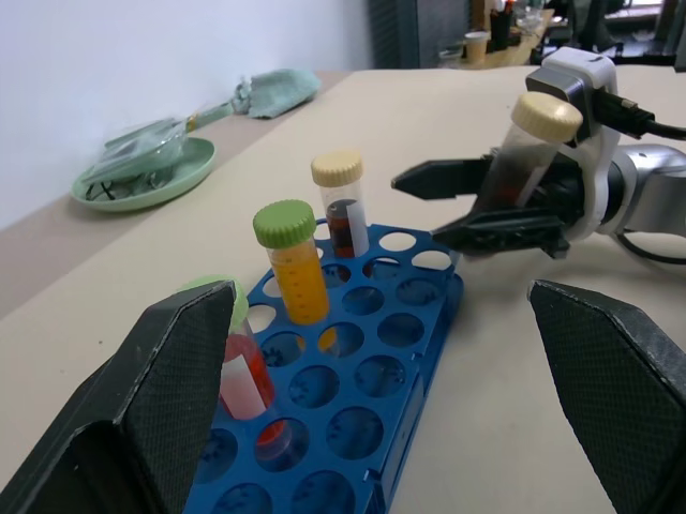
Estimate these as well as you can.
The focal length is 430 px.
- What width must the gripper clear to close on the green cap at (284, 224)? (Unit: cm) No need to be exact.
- about 3 cm
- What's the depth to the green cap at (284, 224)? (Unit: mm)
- about 221 mm
